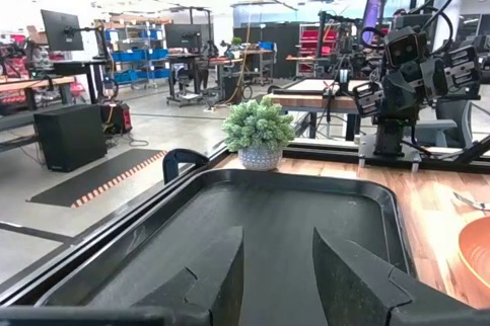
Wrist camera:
**Along the approach direction, how far must the gripper still advance to reach the tray located at [261, 233]?**
32.3 centimetres

